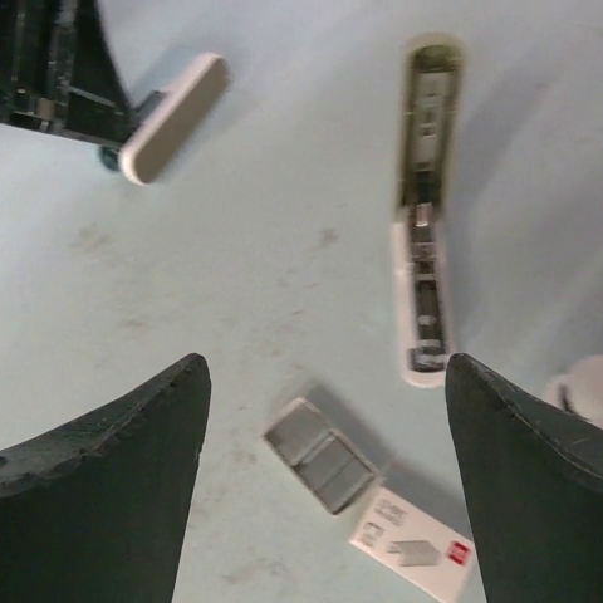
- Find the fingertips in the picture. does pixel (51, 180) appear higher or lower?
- higher
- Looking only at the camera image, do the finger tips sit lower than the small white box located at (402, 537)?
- no
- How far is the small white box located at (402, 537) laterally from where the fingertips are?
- 3.6 cm to the right
